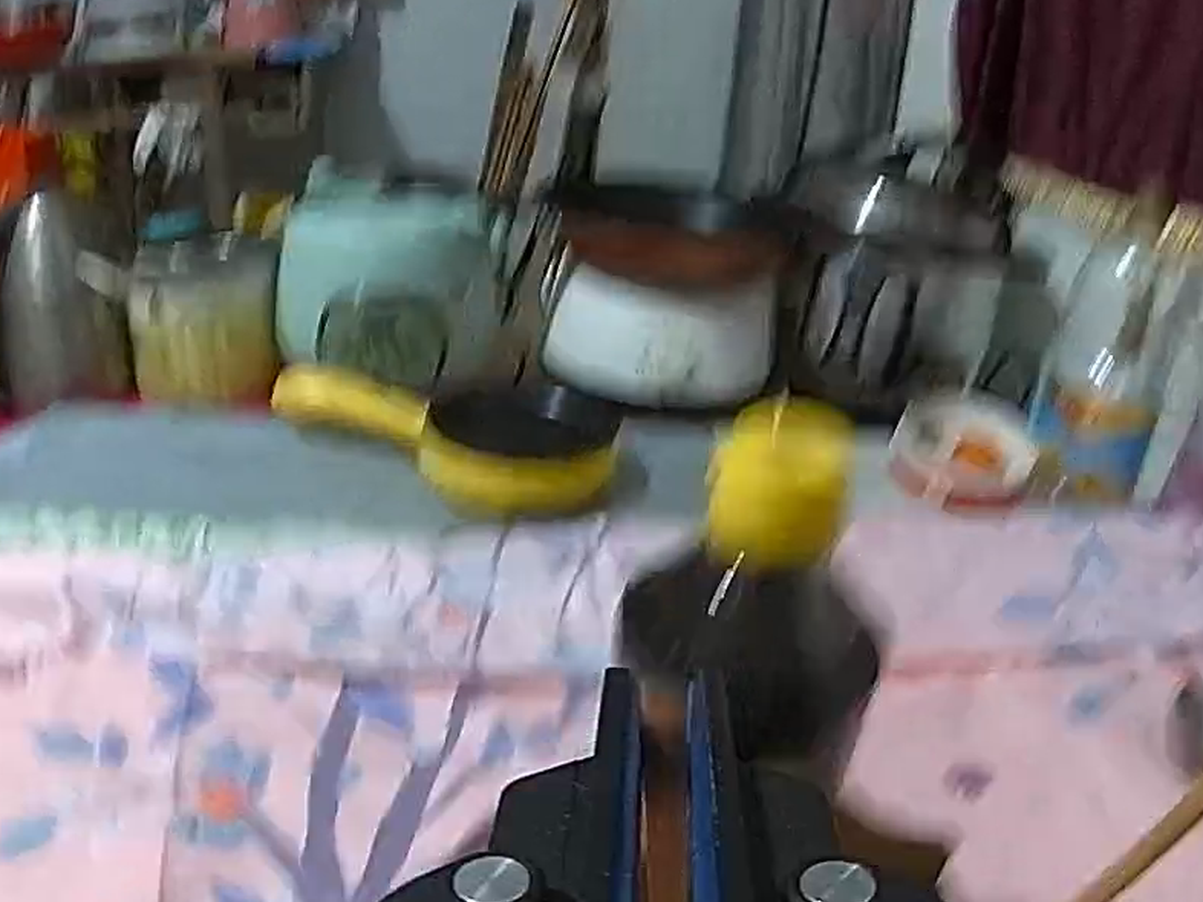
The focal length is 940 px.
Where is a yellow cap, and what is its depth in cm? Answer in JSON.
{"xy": [775, 466], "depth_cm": 22.4}
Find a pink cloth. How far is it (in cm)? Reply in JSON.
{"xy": [60, 763], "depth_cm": 39.9}
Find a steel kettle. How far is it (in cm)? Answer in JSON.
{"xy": [60, 259], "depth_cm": 73.6}
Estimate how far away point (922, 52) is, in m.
1.179
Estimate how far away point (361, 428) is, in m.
0.723
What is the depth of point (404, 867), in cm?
38.9
